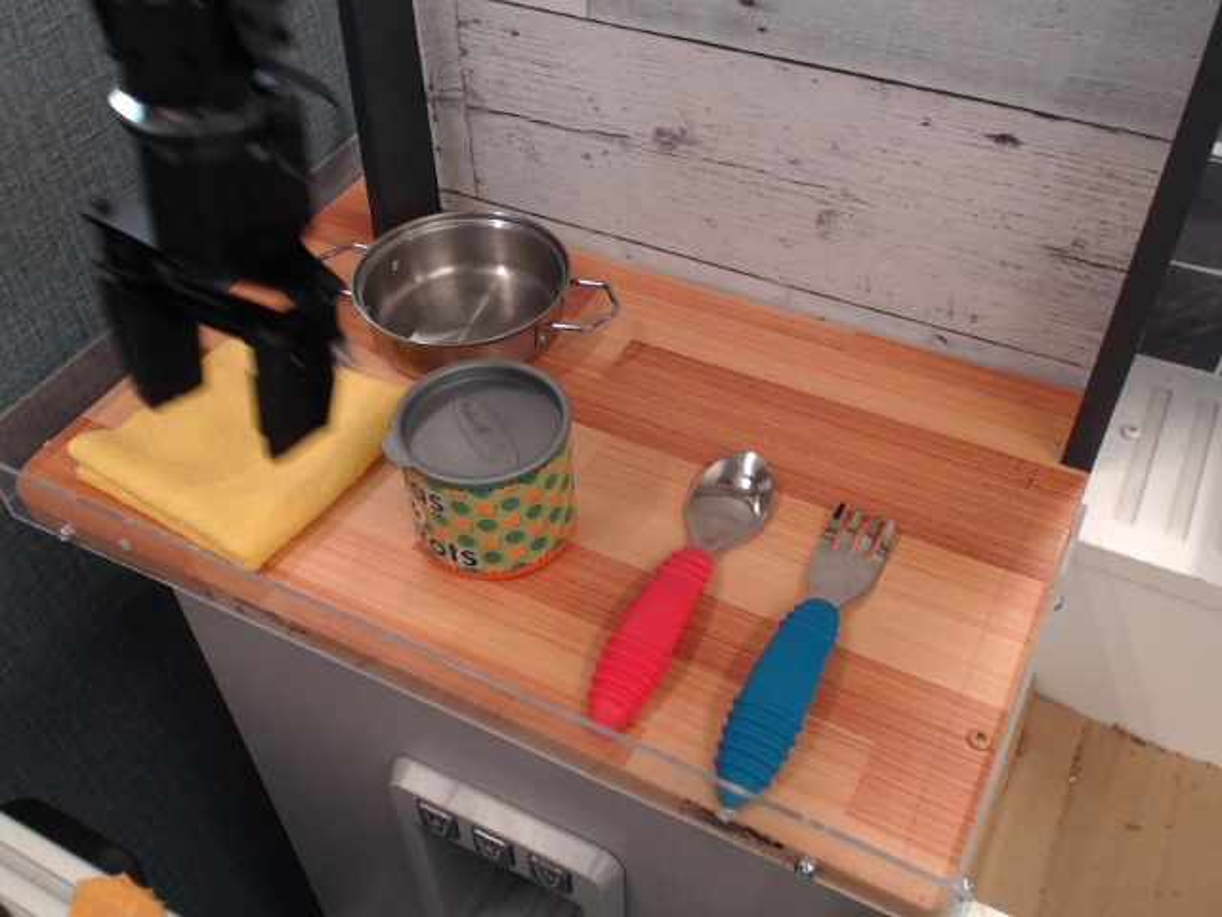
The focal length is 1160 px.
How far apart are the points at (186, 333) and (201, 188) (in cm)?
8.2
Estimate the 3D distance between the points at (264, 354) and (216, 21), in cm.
9.6
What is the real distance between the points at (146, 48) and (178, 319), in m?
0.106
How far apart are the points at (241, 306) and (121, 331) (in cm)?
5.1
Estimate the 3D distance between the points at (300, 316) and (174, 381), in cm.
8.2
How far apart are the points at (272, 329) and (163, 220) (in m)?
0.047
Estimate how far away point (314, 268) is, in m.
0.352
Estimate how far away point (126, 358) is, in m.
0.394
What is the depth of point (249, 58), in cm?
32.9
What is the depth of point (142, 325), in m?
0.386
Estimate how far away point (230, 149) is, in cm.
34.0
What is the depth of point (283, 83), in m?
0.358
